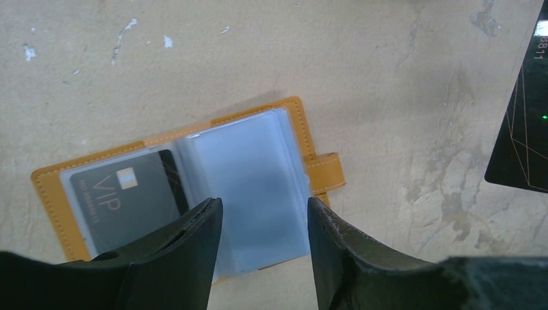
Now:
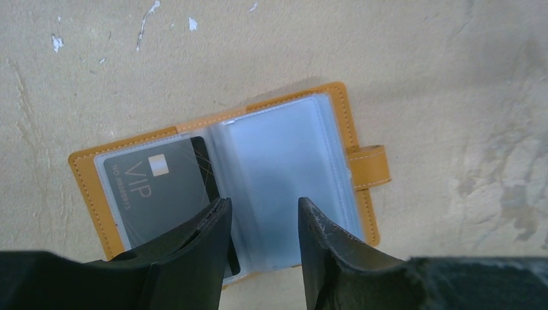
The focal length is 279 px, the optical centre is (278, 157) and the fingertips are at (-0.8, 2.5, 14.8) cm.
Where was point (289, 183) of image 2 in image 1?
[253, 190]
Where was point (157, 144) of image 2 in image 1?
[125, 158]
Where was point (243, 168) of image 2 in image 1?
[210, 179]
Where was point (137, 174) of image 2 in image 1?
[106, 188]
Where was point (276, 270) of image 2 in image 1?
[244, 273]
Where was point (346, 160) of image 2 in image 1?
[304, 167]
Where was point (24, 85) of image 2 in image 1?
out of view
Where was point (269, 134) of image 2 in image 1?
[235, 145]
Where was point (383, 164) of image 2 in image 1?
[338, 169]
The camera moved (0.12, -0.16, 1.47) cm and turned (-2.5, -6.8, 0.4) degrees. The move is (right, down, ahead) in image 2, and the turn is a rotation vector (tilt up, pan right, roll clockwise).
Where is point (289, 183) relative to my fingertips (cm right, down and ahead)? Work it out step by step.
Same point in image 1: (253, 190)
Lens distortion: small
Without the rotation = (253, 190) rotated by (2.5, 6.8, -0.4) degrees = (286, 178)
Disparity in y = 178 - 183 = -5 px, too small to triangulate
Estimated depth ~ 15.5 cm
Right of the camera = (x - centre x) * depth / focal length = (289 - 278) * 15.5 / 279 = 0.6 cm
Down from the camera = (y - centre y) * depth / focal length = (183 - 157) * 15.5 / 279 = 1.4 cm
From the fingertips = (right, down, depth) - fingertips = (0.6, 1.4, 15.5) - (-0.8, 2.5, 14.8) = (1.4, -1.1, 0.7) cm
Would closing now pinch that exact spot? maybe
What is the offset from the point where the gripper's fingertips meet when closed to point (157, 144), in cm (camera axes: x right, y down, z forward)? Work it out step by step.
Same point in image 1: (125, 158)
Lens distortion: small
Without the rotation = (125, 158) rotated by (2.5, 6.8, -0.4) degrees = (166, 147)
Disparity in x = 166 - 157 = 9 px, too small to triangulate
Estimated depth ~ 15.0 cm
Right of the camera = (x - centre x) * depth / focal length = (157 - 278) * 15.0 / 279 = -6.5 cm
Down from the camera = (y - centre y) * depth / focal length = (144 - 157) * 15.0 / 279 = -0.7 cm
From the fingertips = (right, down, depth) - fingertips = (-6.5, -0.7, 15.0) - (-0.8, 2.5, 14.8) = (-5.7, -3.2, 0.2) cm
Would closing now pinch that exact spot? no
